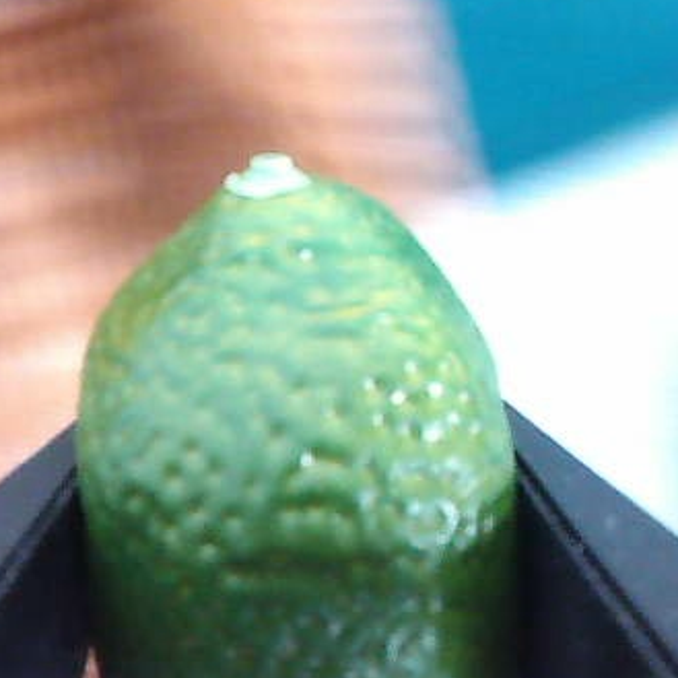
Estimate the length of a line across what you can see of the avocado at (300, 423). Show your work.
Physical size ~ 4.5 cm
Edge pixels: (77, 423), (507, 423)
Apparent size = 507 - 77 = 430 px
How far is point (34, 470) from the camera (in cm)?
10.1
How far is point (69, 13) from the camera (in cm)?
24.0
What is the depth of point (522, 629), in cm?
9.9
